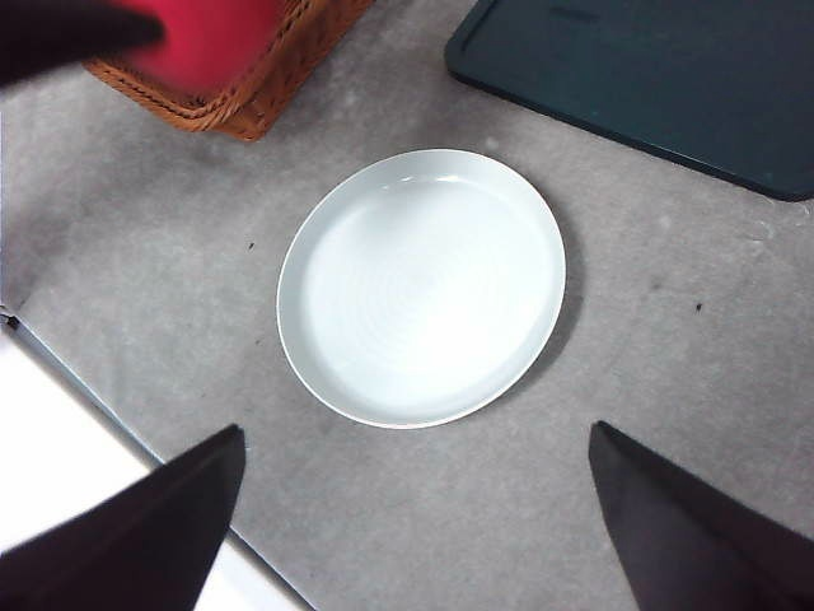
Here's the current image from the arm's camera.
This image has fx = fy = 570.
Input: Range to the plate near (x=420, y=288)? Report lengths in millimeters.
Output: 368mm
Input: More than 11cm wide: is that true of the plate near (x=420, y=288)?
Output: Yes
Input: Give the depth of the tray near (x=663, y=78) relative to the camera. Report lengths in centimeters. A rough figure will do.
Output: 37cm
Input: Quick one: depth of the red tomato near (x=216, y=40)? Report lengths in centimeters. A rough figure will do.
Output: 24cm
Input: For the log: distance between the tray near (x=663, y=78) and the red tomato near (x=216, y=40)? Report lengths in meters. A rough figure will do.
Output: 0.28m
